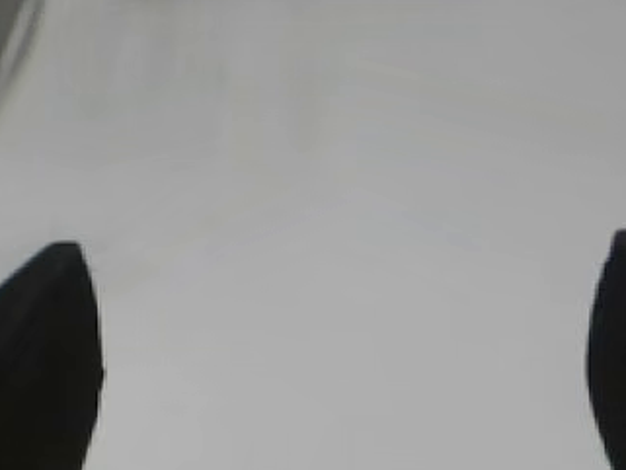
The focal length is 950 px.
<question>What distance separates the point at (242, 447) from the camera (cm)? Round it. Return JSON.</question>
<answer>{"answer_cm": 32}</answer>
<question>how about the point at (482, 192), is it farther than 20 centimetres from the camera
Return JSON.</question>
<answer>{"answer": true}</answer>
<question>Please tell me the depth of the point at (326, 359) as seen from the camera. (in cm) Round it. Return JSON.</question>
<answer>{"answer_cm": 33}</answer>
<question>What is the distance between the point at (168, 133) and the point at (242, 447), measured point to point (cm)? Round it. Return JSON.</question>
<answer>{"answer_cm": 13}</answer>
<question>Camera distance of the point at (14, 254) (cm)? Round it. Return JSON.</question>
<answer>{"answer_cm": 35}</answer>
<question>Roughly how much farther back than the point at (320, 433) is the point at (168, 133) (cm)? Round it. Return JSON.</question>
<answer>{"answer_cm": 6}</answer>
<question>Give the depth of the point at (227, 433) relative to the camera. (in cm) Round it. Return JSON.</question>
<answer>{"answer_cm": 32}</answer>
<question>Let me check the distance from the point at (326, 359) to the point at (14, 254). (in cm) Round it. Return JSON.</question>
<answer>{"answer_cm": 12}</answer>
